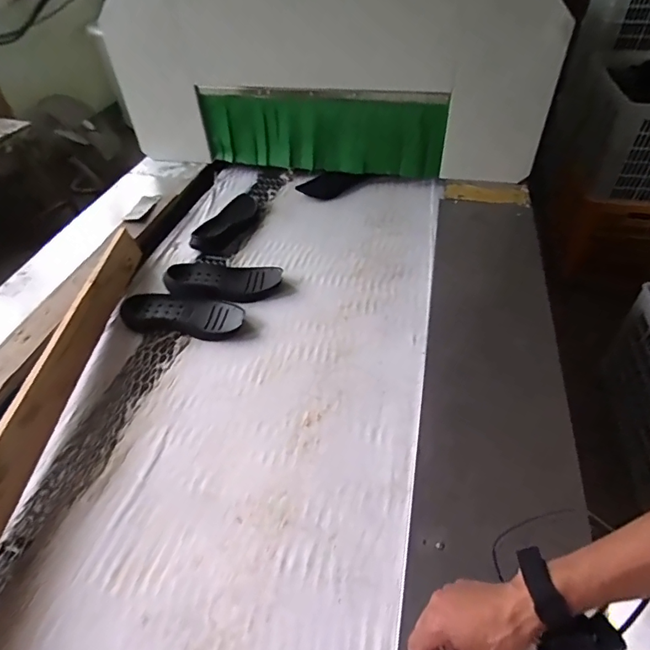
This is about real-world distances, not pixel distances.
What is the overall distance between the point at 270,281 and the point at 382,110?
2.017 feet

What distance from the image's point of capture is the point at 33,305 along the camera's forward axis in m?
1.04

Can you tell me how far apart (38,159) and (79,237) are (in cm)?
139.3

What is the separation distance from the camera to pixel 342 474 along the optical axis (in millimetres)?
767

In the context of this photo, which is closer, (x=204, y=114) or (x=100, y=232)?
(x=100, y=232)

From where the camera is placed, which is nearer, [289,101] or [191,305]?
[191,305]

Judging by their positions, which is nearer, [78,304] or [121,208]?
[78,304]

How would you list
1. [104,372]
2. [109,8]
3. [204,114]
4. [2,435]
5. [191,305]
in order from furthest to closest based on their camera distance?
1. [204,114]
2. [109,8]
3. [191,305]
4. [104,372]
5. [2,435]

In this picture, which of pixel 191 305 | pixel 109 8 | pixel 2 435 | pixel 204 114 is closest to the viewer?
pixel 2 435

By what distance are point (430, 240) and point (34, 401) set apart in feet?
3.26

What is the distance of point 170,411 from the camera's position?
0.87 meters

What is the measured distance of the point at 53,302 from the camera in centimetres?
102.2

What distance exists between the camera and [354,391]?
0.88m

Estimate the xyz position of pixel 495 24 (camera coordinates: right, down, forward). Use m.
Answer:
(0.470, -0.827, 1.207)

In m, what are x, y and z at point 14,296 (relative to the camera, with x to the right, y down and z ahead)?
(-0.765, -0.070, 1.079)

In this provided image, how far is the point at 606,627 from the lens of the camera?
0.39m

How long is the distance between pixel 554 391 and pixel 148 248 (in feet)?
3.44

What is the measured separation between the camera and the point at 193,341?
0.99 meters

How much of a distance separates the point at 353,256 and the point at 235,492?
705 mm

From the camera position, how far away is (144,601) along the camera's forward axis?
635 mm

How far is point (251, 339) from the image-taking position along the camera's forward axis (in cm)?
98.3

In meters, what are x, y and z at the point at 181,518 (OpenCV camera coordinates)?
(-0.233, 0.314, 0.711)

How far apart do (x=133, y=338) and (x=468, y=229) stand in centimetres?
94.2
